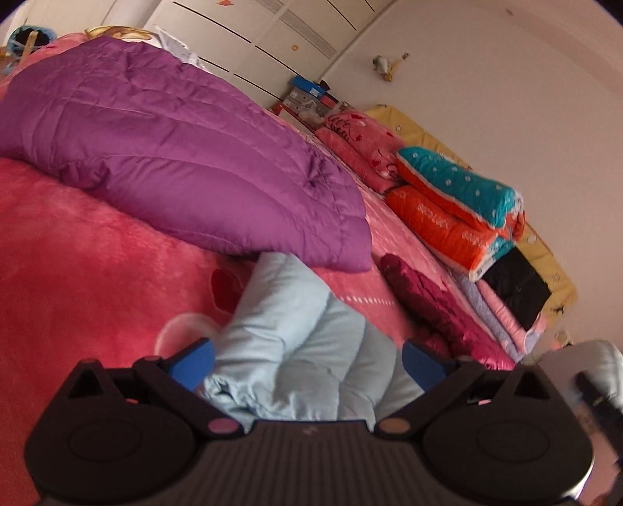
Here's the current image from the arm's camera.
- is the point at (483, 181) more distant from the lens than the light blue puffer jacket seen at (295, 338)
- Yep
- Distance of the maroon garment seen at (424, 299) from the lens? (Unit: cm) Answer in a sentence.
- In this image, the depth of the maroon garment seen at (424, 299) is roughly 49.6cm.
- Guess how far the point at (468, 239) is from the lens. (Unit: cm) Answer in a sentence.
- The camera sees the point at (468, 239) at a depth of 108.6cm.
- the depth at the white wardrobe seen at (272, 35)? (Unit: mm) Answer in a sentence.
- The distance between the lens and the white wardrobe seen at (272, 35) is 1619mm.
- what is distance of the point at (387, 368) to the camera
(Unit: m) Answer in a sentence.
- Relative to the camera, the point at (387, 368) sits at a depth of 0.245m.
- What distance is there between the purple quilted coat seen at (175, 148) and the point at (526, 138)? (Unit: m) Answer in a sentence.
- The distance of the purple quilted coat seen at (175, 148) from the point at (526, 138) is about 1.979m.
